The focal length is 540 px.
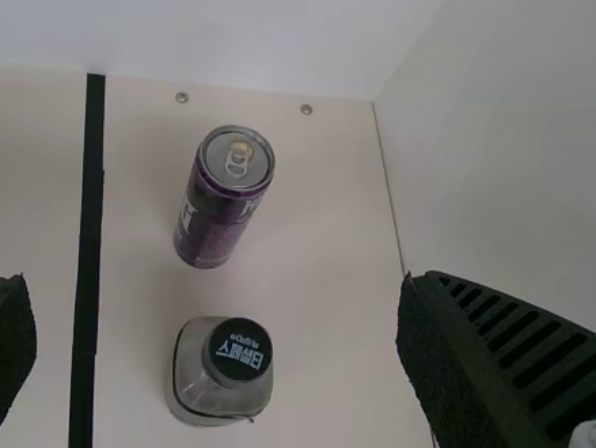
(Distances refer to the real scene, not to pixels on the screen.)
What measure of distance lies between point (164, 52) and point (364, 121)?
0.780ft

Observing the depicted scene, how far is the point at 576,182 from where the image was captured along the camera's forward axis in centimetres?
37.9

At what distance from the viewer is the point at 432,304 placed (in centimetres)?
10.1

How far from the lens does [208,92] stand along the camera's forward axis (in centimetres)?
58.1

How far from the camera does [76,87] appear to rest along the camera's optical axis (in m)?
0.533

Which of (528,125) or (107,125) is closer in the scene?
(528,125)

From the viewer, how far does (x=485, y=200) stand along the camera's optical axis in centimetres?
46.2

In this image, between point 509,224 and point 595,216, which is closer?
point 595,216

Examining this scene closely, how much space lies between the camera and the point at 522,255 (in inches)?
16.62

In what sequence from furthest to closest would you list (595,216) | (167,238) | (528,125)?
(167,238) → (528,125) → (595,216)

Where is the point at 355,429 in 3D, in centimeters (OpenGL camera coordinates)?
(5.1, -18.5, -47.4)

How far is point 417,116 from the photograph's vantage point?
56.2 cm

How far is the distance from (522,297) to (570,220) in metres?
0.071

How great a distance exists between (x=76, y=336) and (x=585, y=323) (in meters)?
0.384

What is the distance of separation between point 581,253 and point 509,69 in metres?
0.159

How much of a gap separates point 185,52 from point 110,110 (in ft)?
0.314

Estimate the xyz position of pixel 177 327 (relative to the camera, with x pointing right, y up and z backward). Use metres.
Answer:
(-0.107, -0.092, -0.462)

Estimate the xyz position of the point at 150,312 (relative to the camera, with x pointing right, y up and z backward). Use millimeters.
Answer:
(-131, -79, -459)

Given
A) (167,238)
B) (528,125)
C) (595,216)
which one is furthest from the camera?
(167,238)

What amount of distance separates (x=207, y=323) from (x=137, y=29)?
31.2cm

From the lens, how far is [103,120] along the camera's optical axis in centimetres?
52.7

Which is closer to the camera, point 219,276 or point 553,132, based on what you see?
point 553,132

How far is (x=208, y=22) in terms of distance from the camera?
0.507 m
